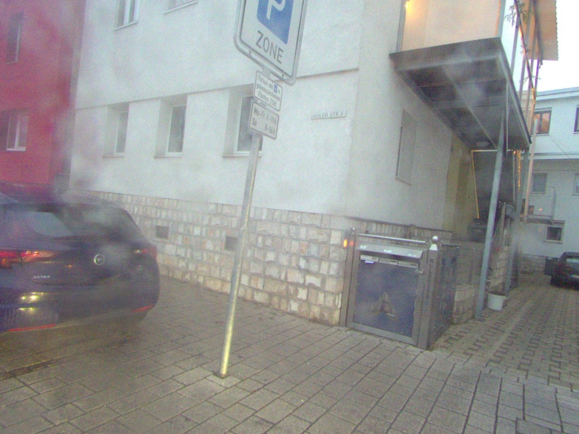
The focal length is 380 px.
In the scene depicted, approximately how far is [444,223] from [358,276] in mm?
5098

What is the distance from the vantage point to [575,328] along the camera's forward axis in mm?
7392

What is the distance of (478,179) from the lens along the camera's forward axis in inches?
455

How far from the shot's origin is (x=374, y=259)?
5.16m

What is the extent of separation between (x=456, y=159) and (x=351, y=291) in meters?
6.17

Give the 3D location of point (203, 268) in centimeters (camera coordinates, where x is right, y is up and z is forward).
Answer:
(-151, -88, 677)

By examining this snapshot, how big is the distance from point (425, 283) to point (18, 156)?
11754 mm

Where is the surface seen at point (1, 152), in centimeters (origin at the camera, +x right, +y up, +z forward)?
(-877, 189, 1180)

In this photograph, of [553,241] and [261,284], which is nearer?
[261,284]

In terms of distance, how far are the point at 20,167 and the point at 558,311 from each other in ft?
49.1

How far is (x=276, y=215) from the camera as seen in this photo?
5923mm

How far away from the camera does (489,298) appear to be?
8.23 m

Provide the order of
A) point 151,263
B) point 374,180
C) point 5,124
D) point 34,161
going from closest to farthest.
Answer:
point 151,263 → point 374,180 → point 34,161 → point 5,124

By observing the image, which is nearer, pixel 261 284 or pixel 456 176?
pixel 261 284

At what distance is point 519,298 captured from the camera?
420 inches

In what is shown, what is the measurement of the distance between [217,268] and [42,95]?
7.98 metres

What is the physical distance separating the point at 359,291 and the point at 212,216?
2.85 metres

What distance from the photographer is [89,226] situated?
3.74m

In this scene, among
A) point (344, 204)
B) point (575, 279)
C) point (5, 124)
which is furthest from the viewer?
point (575, 279)

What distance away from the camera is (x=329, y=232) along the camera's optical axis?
536 centimetres

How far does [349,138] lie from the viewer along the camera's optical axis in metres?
5.26

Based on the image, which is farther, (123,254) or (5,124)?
(5,124)

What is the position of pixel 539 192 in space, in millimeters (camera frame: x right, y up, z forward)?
(14355, 1337, 21869)
